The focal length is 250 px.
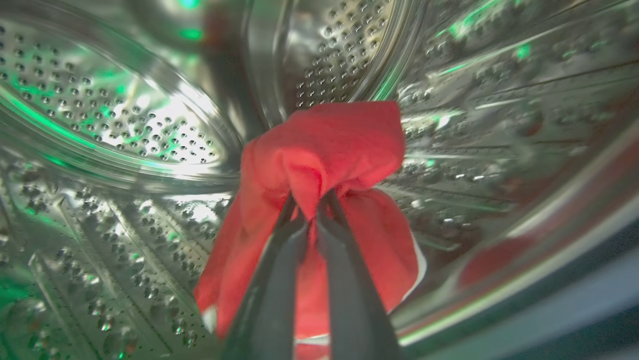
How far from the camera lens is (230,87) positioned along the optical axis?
0.330m

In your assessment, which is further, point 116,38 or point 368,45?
point 368,45

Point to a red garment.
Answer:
(329, 140)

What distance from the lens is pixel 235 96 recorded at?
337 mm

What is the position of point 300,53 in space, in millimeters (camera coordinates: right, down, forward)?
(-24, -160, 329)

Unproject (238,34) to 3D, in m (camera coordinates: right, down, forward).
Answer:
(-0.095, -0.167, 0.294)

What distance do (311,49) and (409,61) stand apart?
13.4 cm

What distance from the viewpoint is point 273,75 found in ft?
1.107

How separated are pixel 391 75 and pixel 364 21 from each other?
81 mm

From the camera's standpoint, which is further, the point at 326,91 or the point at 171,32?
the point at 326,91

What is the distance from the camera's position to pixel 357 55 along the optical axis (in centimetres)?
34.5

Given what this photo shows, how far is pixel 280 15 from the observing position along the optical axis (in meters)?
0.296

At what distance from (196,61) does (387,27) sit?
250 mm

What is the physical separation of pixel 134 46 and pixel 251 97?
5.57 inches

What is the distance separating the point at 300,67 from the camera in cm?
34.0

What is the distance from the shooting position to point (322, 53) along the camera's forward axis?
1.100 feet

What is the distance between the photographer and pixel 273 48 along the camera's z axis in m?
0.317

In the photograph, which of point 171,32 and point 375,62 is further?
point 375,62

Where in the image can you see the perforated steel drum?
[125,115]
